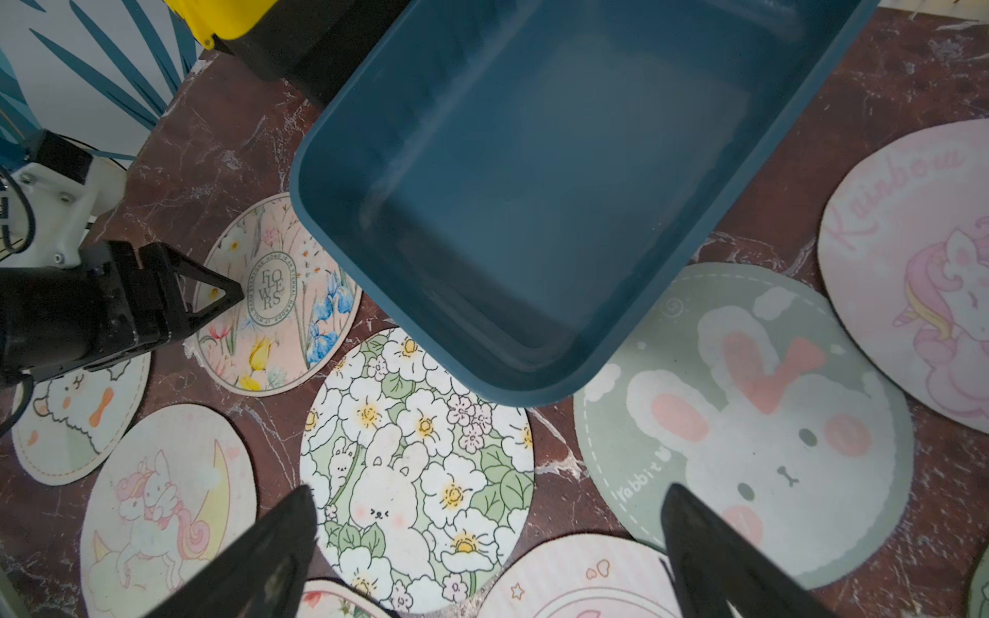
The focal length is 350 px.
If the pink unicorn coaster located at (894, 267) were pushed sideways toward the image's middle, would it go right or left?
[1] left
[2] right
[1] left

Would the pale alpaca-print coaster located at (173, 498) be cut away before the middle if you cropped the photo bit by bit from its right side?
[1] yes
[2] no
[2] no

